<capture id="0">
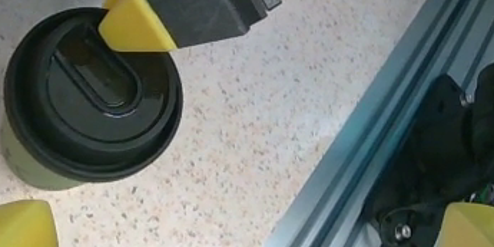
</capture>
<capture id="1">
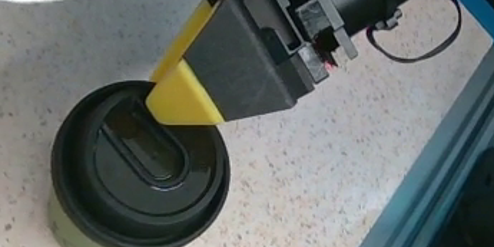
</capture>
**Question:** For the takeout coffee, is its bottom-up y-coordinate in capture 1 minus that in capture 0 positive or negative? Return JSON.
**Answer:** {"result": "negative"}

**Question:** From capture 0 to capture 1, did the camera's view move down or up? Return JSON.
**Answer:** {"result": "up"}

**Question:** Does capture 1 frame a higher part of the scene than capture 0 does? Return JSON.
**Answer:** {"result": "yes"}

